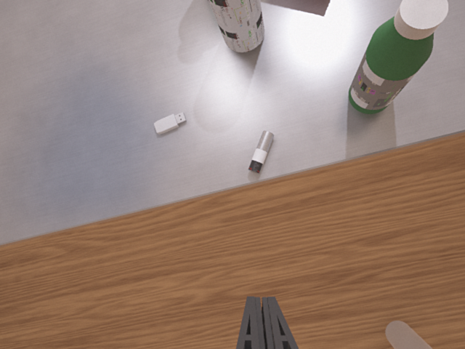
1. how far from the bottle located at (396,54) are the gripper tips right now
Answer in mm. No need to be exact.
218
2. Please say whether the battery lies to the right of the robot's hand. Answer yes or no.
Yes
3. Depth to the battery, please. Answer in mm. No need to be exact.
362
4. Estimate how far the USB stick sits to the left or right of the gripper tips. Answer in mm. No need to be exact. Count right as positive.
-100
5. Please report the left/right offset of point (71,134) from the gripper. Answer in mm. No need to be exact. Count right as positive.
-243
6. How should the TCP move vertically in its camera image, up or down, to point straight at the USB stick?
up
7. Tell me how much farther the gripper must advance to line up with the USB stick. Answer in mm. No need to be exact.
277
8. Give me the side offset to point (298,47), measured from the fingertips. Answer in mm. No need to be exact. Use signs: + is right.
62
